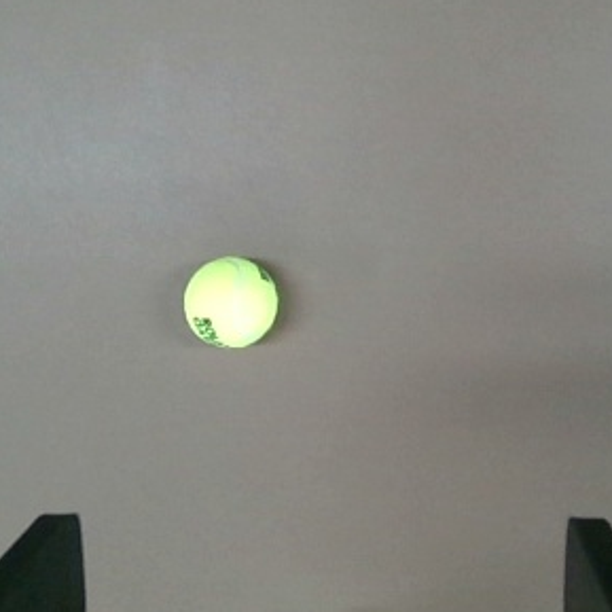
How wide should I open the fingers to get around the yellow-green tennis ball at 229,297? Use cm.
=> About 6.6 cm
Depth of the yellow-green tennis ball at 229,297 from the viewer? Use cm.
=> About 59.1 cm
